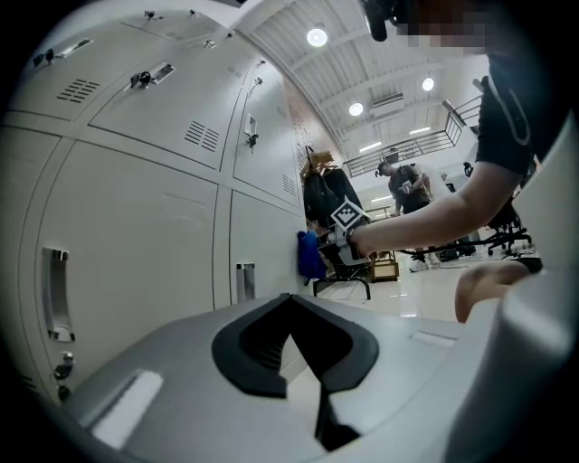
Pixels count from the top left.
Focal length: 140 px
<question>Depth check: is point (213, 114) in front of point (298, 213) from the camera's point of view?</question>
<answer>Yes</answer>
<question>Which of these two is further from the camera: point (304, 282), point (220, 155)?</question>
<answer>Probably point (304, 282).</answer>
<question>Depth reading at point (219, 281)?</question>
<answer>The depth is 21.0cm.</answer>
<question>the depth at point (336, 127)?</question>
<answer>Somewhere near 398.0cm.</answer>
<question>From the camera, how far is point (206, 248)?</question>
<answer>I'd estimate 20.7cm.</answer>
